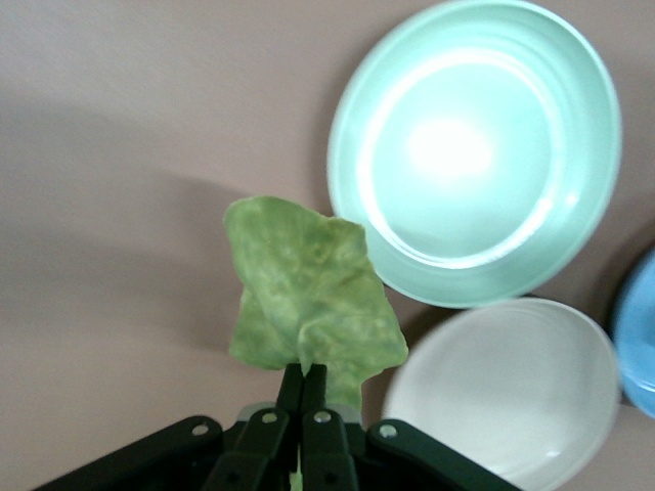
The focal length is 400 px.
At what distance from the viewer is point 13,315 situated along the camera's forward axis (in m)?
0.27

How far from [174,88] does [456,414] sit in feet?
1.06

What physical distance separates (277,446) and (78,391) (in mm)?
257

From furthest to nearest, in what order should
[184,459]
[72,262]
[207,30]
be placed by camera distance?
[72,262]
[207,30]
[184,459]

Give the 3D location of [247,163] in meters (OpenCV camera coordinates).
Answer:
(-0.056, -0.058, 0.264)

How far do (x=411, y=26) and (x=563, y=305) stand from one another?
0.731ft

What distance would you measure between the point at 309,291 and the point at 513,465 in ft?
1.01

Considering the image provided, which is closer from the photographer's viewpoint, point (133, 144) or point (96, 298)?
point (133, 144)

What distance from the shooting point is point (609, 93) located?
0.850 ft

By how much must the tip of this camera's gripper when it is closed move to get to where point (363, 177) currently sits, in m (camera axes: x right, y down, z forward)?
(0.032, -0.110, 0.099)

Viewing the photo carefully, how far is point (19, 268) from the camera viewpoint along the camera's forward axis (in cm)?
26.3

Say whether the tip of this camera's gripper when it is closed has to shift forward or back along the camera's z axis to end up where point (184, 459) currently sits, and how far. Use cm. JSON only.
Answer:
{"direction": "back", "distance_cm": 6.3}

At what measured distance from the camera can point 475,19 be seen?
0.24 m

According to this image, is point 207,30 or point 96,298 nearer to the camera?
point 207,30

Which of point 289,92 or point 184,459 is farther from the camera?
point 289,92

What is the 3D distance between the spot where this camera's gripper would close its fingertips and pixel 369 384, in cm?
16.6

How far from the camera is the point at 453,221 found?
283 mm

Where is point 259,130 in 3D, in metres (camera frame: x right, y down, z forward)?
(-0.047, -0.078, 0.260)

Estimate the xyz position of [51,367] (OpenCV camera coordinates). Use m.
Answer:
(-0.201, 0.085, 0.283)

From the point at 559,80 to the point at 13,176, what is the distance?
35.9cm

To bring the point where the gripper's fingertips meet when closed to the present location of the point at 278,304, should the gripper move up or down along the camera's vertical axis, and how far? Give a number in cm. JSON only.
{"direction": "up", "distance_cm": 4.1}

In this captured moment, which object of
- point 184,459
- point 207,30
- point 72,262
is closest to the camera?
point 184,459

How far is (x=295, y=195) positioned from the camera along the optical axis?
274mm

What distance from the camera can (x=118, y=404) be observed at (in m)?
0.30

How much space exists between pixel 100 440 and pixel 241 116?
266 mm

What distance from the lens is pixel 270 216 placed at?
0.519 feet

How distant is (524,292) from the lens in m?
0.28
